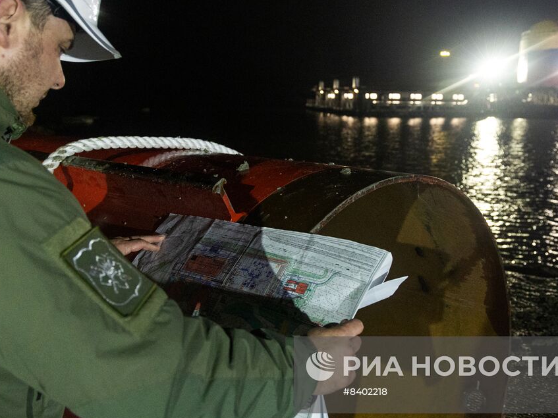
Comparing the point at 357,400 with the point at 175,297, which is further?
the point at 357,400

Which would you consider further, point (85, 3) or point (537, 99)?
point (537, 99)

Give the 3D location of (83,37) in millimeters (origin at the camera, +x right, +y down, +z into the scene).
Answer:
(-804, -711, 2103)

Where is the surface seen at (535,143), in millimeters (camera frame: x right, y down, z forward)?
(9782, -2486, 19144)

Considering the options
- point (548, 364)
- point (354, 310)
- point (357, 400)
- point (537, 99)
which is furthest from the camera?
point (537, 99)

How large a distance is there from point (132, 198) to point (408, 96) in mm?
52783

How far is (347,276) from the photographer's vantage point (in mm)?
1490

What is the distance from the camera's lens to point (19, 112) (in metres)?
1.41

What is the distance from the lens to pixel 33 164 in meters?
1.01

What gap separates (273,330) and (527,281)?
16.5 ft

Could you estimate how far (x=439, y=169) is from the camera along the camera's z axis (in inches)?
534

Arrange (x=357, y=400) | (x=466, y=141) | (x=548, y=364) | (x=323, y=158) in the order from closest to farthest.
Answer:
(x=357, y=400) < (x=548, y=364) < (x=323, y=158) < (x=466, y=141)

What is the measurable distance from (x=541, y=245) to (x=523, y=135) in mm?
17900

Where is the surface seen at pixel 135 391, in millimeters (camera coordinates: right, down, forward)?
(-261, 332, 972)

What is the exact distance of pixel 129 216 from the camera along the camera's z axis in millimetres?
2115

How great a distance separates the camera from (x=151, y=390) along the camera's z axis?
979mm

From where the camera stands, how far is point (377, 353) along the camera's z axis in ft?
7.52

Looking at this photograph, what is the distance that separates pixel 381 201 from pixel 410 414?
98 centimetres

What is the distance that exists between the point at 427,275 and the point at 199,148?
4.04 ft

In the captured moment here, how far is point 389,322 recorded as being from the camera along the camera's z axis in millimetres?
2302

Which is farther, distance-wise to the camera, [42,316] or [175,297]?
[175,297]

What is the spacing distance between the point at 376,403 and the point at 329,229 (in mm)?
812

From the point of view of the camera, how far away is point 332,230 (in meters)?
2.09
